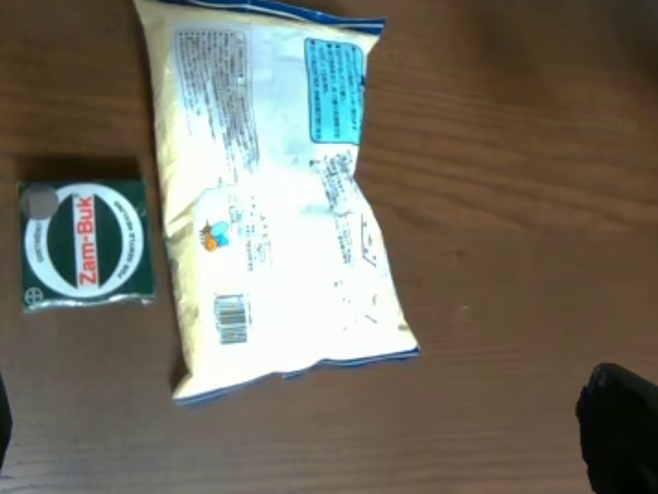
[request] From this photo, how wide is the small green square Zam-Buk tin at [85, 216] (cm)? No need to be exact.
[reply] 6 centimeters.
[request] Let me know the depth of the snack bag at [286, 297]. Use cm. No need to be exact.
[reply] 31 centimeters.
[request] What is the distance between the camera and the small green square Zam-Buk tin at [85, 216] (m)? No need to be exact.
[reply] 0.30 meters.
